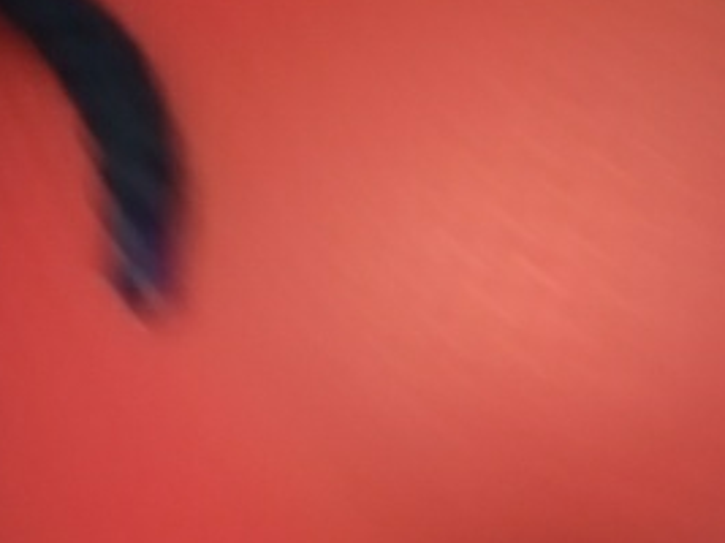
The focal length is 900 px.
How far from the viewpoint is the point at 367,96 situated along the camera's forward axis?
18.9cm

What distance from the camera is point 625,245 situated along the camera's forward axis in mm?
178

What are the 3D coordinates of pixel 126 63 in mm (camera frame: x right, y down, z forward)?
(-47, -41, 190)

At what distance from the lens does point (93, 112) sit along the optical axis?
19.2 centimetres

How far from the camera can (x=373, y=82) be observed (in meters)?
0.189

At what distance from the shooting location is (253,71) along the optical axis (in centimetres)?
19.4

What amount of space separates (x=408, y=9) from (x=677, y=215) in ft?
0.225

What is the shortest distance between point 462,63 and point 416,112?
0.53 inches

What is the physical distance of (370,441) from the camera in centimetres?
18.2

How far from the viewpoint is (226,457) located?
18.6 cm

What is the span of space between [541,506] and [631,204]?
0.063 metres

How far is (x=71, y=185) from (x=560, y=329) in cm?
10.6

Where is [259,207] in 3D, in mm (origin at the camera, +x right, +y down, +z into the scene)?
(-21, -13, 190)

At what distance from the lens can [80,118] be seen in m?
0.198

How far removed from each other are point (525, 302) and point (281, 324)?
0.164ft

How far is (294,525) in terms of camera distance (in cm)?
18.2

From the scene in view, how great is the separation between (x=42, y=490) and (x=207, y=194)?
2.83 inches

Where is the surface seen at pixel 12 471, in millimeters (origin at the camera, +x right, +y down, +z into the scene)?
(-75, 42, 194)
